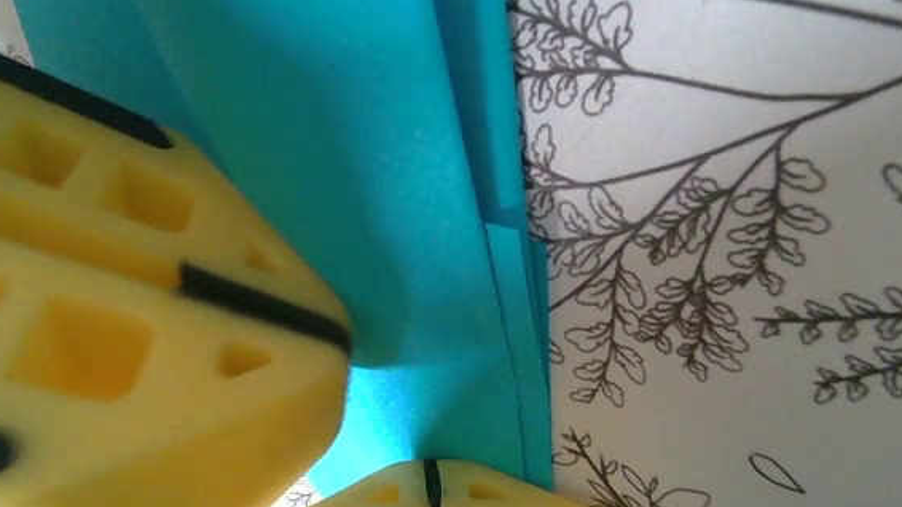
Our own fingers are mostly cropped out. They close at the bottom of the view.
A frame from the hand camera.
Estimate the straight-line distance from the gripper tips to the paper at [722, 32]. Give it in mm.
72 millimetres

